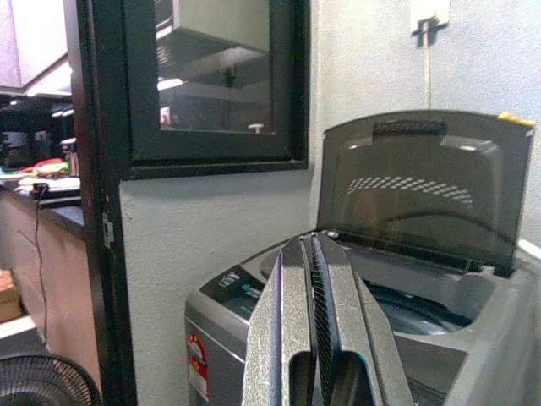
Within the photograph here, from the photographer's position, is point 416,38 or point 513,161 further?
point 416,38

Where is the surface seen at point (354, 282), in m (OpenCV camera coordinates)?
(0.021, 0.020, 0.083)

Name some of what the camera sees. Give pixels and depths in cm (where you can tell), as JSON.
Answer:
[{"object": "dark-framed window", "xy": [210, 85]}, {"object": "fan", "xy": [46, 386], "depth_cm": 82.1}]

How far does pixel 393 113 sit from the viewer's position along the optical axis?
0.706 meters

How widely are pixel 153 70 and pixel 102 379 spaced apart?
25.99 inches

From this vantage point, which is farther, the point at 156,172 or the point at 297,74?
the point at 297,74

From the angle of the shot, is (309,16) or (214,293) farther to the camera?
(309,16)

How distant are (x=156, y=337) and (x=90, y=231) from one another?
266mm

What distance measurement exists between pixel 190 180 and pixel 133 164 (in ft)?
0.427

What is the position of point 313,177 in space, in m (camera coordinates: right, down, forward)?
(0.130, -0.066, 1.036)

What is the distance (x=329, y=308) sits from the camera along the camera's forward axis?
7.6 cm

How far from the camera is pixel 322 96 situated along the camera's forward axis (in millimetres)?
1021

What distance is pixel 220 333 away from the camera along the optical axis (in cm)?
53.5

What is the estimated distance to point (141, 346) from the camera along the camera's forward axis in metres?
0.714

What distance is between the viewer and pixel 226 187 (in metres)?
0.836

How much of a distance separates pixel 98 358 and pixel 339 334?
0.812 meters

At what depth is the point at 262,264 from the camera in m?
0.681

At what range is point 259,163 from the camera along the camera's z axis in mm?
901
